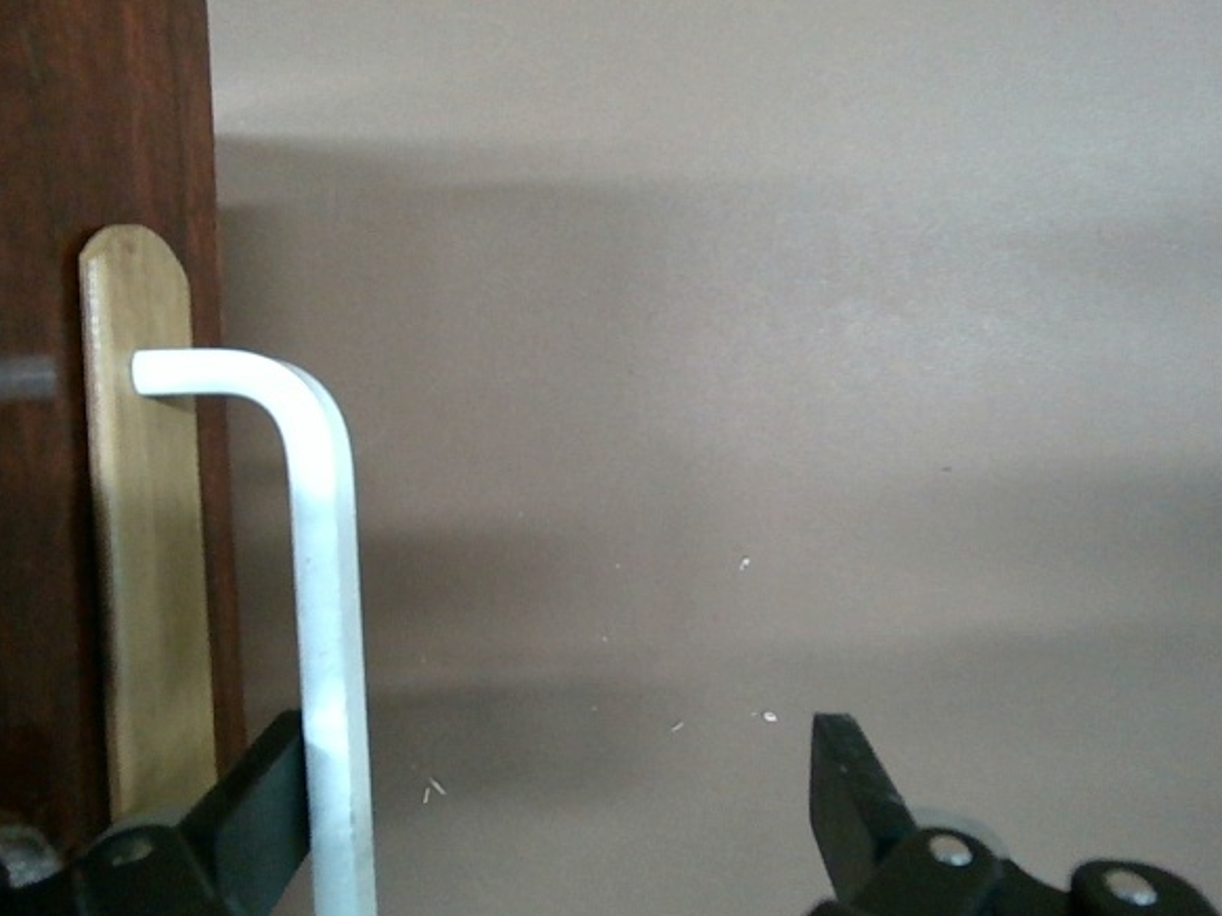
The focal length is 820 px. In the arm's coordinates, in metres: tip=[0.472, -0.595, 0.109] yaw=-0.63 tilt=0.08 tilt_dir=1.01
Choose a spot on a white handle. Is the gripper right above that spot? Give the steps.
White handle: pixel (323, 631)
Where the gripper would land: (596, 625)
Gap right in the image ≈ -0.037 m
Gap up in the image ≈ 0.034 m
Image right, in the arm's axes = (cos(yaw), sin(yaw)) = (cos(-0.63), sin(-0.63)) = (0.808, -0.589)
Image up, in the arm's axes = (-sin(yaw), cos(yaw)) = (0.589, 0.808)
Move = gap right × image right + gap up × image up = -0.037 × (0.808, -0.589) + 0.034 × (0.589, 0.808) = (-0.010, 0.049) m
Target = tip + move = (0.472, -0.595) + (-0.010, 0.049) = (0.462, -0.546) m
Distance to move = √((-0.010)² + 0.049²) = 0.050 m
Lined up (within 0.02 m)? 0.050 ≥ 0.02, so no
